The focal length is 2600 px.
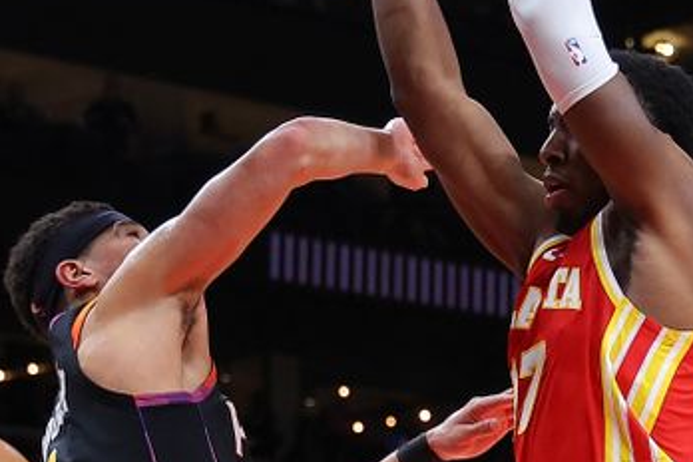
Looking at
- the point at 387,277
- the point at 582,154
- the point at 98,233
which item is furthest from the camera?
the point at 387,277

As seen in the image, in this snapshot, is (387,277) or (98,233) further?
(387,277)

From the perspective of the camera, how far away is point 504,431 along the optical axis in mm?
5926

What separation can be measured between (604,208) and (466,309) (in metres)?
21.4

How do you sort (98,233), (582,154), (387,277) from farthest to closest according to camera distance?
(387,277) > (98,233) > (582,154)

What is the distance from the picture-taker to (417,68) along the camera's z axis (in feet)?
17.4

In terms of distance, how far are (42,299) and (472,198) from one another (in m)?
1.08

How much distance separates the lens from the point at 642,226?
474 centimetres

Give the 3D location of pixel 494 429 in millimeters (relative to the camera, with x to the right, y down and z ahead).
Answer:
(337, 450, 5918)

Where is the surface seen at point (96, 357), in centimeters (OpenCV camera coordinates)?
(-52, 26, 543)

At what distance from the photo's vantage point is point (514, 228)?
521 centimetres

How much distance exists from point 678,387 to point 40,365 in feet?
67.8

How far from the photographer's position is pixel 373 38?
87.5ft

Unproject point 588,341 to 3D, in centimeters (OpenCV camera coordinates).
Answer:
(44, 20, 477)

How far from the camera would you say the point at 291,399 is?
27924 mm

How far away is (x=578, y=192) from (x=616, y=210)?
176mm

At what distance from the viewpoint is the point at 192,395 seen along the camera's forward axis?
217 inches

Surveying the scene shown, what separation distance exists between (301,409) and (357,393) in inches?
112

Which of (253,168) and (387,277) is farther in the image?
(387,277)

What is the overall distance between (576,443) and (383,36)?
3.37ft

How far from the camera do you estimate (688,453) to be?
4.80 meters

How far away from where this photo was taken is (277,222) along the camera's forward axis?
2504 centimetres
